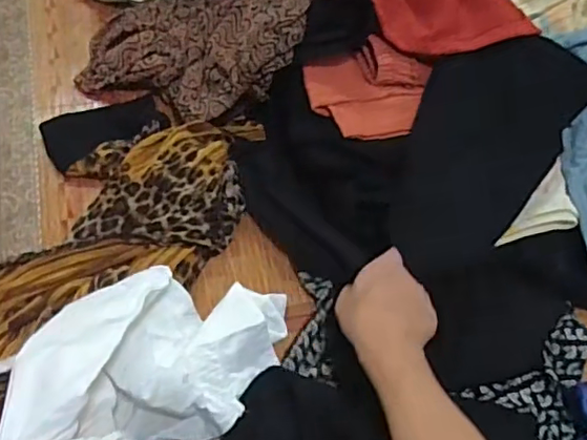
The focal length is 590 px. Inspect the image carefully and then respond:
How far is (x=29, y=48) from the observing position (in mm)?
739

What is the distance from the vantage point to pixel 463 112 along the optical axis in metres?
0.687

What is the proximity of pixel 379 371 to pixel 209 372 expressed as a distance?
0.531ft

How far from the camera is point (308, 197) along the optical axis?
0.671 metres

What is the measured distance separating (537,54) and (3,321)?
64.0cm

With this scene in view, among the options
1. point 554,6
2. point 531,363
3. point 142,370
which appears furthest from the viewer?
point 554,6

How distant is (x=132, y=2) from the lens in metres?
0.774

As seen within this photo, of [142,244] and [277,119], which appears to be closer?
[142,244]

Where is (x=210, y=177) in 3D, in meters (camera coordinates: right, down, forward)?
(-0.094, -0.047, 0.640)

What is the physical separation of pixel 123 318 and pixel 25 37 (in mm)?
467

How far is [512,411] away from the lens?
0.621m

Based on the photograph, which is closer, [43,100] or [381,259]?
[381,259]

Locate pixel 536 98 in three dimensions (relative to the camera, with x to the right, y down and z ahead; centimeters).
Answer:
(26.3, -13.7, 68.2)

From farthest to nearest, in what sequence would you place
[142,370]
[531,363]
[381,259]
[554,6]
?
[554,6] → [531,363] → [381,259] → [142,370]

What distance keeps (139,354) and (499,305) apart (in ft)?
1.225

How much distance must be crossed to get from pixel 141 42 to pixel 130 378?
41.6 cm

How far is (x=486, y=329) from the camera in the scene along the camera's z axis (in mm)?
646

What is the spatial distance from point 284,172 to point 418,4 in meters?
0.252

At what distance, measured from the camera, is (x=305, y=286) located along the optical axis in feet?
2.127

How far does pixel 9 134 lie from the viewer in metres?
0.678

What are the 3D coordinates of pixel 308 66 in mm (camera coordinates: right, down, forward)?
(14, -179, 677)

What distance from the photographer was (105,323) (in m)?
0.499

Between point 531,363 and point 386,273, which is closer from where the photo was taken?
point 386,273
